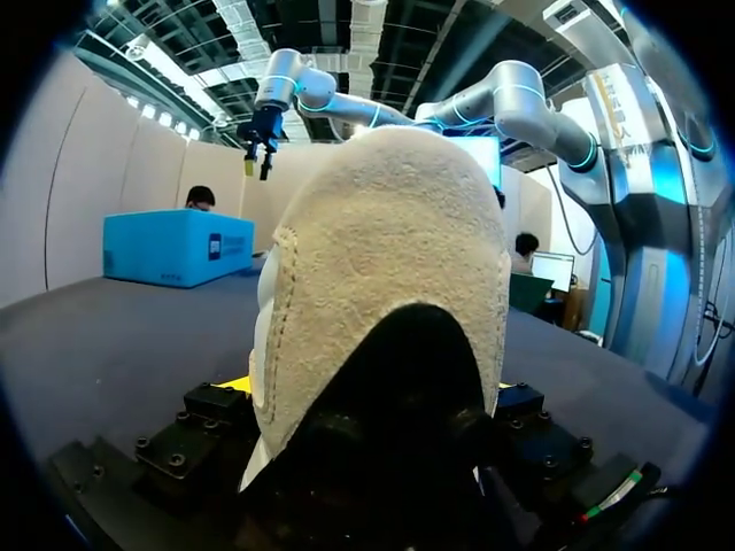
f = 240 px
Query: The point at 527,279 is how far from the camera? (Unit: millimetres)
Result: 780mm
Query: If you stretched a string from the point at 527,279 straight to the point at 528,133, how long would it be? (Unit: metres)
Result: 0.600m
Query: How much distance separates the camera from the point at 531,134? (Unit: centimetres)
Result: 34.4cm
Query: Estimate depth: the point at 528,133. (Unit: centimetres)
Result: 34.4cm
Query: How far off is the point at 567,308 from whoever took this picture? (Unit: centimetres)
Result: 185.4cm
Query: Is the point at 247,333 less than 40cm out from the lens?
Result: Yes
